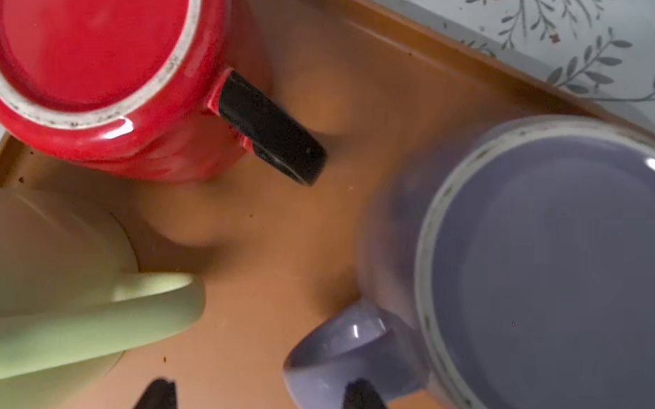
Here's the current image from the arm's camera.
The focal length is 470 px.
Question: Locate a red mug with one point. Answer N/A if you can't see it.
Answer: column 92, row 16

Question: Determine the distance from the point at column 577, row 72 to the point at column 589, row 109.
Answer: The point at column 577, row 72 and the point at column 589, row 109 sit about 0.9 inches from each other.

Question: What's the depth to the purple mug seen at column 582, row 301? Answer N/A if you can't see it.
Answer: The estimated depth of the purple mug seen at column 582, row 301 from the camera is 4.8 inches.

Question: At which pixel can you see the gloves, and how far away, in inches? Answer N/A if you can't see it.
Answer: N/A

